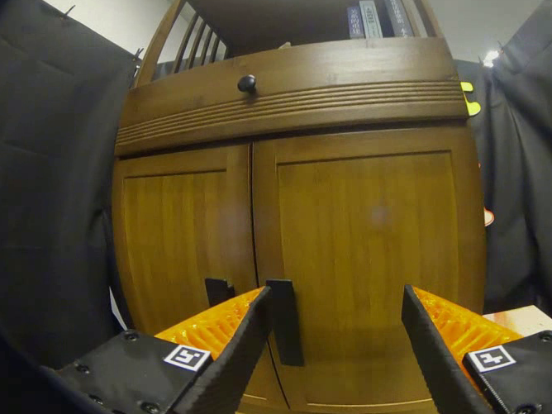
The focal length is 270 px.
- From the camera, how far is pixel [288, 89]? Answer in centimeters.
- ~31.5 centimeters.
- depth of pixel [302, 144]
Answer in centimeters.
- ~31.1 centimeters.
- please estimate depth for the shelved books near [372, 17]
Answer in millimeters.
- ~410 millimeters.
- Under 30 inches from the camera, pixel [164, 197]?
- Yes.
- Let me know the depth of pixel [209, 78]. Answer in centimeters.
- ~35.6 centimeters.
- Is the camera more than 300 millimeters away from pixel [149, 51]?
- Yes.
